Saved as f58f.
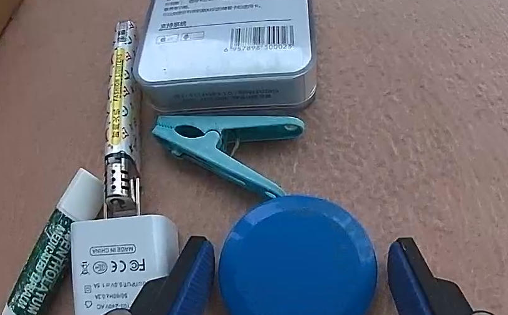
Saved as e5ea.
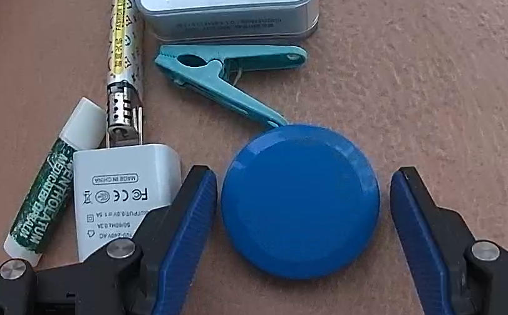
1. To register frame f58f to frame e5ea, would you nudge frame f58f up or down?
up
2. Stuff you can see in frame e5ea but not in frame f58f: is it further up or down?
down
